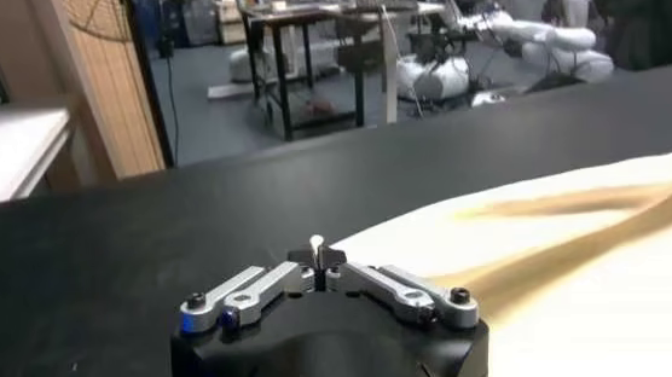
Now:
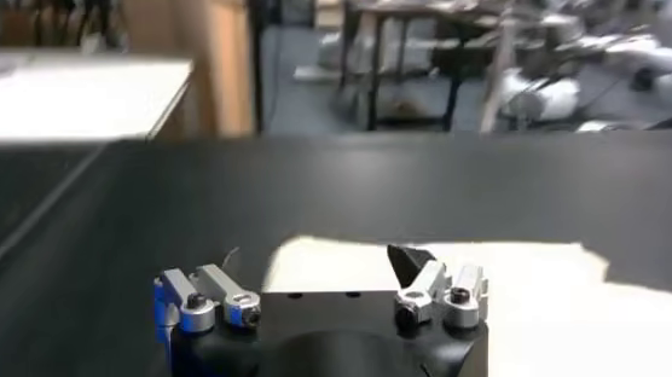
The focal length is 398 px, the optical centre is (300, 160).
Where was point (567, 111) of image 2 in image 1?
[462, 86]
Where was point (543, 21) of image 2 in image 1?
[421, 9]
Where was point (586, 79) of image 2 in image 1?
[470, 55]
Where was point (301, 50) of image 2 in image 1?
[210, 70]
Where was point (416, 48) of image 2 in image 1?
[321, 50]
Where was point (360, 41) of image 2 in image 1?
[266, 52]
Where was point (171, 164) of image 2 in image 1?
[31, 227]
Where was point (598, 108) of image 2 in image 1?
[485, 79]
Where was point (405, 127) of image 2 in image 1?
[322, 128]
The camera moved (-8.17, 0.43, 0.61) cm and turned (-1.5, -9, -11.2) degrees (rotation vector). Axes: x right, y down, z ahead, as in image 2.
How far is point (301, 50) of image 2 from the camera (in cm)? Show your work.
In image 1: (210, 70)
Lens distortion: small
Corrected for the turn = (210, 70) rotated by (1.5, 9, 11.2) degrees = (293, 51)
Disparity in x = 293 - 301 = -8 px, too small to triangulate
Depth ~ 461.4 cm
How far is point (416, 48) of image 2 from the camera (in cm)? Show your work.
In image 1: (321, 50)
Lens distortion: small
Corrected for the turn = (321, 50) rotated by (1.5, 9, 11.2) degrees = (408, 48)
Disparity in x = 408 - 416 = -8 px, too small to triangulate
Depth ~ 390.3 cm
